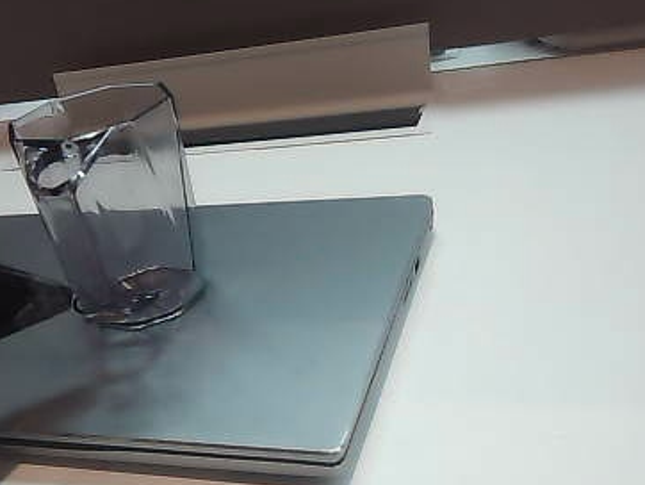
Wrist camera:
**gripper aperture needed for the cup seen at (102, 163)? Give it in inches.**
around 2.8 inches

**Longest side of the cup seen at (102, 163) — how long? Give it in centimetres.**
around 11.8 centimetres

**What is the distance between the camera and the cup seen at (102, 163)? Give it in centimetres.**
around 35.1 centimetres

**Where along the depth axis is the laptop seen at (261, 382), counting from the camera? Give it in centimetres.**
around 35.1 centimetres

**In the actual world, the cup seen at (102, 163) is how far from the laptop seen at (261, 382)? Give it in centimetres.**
around 11.7 centimetres

